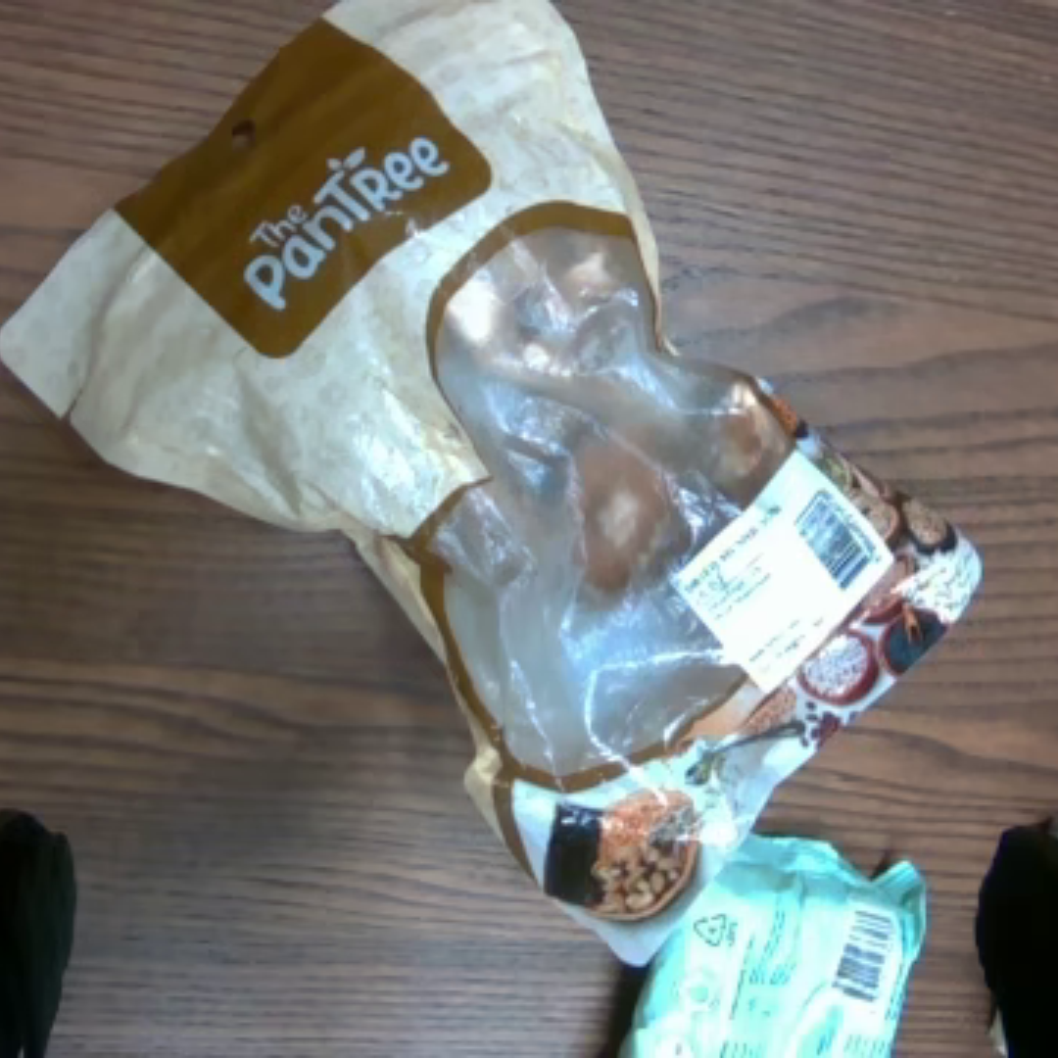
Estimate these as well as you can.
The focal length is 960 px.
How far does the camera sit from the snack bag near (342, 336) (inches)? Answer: 7.8 inches.
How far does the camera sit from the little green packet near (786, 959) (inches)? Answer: 10.2 inches.
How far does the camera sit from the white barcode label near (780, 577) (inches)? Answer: 9.2 inches.
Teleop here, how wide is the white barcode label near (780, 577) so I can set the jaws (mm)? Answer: 46 millimeters.
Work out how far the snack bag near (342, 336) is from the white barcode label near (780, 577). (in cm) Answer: 11.8 centimeters.
